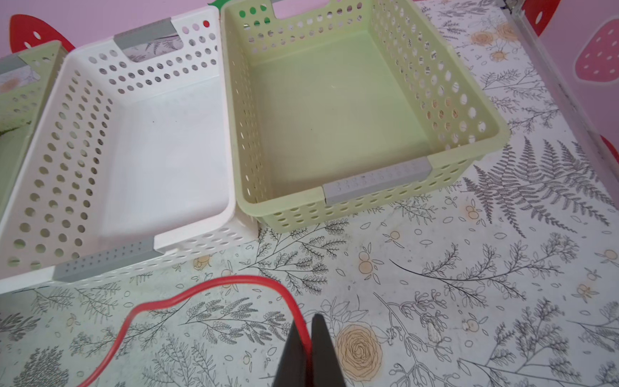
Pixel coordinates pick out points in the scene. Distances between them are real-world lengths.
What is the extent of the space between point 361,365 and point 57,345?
0.299 meters

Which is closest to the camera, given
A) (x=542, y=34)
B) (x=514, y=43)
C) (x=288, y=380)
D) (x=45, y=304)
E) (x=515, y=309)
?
(x=288, y=380)

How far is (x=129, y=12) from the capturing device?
45.0 cm

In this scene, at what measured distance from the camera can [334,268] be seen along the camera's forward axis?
0.233 metres

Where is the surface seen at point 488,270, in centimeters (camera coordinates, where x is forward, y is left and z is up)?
(21.3, -15.9, -6.4)

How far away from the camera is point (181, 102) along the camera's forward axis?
0.365 metres

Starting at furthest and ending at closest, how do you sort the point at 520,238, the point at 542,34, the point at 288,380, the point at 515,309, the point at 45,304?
the point at 542,34 → the point at 45,304 → the point at 520,238 → the point at 515,309 → the point at 288,380

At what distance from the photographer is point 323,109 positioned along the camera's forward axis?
315 millimetres

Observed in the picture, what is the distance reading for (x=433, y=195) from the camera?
0.249 metres

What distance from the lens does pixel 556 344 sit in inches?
7.30

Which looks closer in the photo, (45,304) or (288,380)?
(288,380)

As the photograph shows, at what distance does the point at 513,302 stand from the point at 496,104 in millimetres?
210

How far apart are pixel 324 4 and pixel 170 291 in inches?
15.30

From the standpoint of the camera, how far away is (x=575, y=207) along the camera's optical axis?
0.225m

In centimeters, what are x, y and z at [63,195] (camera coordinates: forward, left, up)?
(25.7, 26.4, -0.2)

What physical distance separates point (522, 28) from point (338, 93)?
0.288m

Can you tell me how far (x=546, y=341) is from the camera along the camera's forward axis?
0.187 metres

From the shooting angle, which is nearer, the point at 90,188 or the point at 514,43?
the point at 90,188

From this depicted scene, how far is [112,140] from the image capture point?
34.2cm

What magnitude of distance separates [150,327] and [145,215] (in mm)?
118

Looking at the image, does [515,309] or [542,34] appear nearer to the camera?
[515,309]

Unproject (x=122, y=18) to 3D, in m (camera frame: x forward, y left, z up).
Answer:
(0.460, 0.360, 0.316)

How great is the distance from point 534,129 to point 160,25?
18.65 inches
